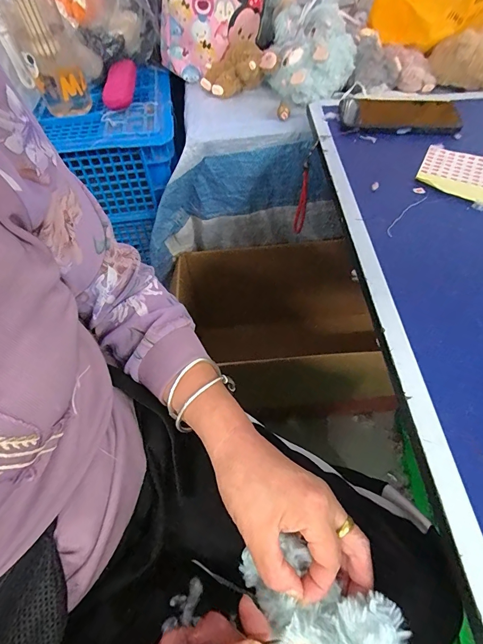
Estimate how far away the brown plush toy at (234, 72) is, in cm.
62.8
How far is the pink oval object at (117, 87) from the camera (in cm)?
62.1
